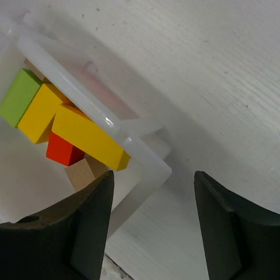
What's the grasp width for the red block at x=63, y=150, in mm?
30 millimeters
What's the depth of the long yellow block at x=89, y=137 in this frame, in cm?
18.2 centimeters
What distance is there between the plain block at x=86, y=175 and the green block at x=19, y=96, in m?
0.091 meters
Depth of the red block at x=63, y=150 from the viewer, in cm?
19.8 centimeters
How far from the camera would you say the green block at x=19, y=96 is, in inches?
7.8 inches
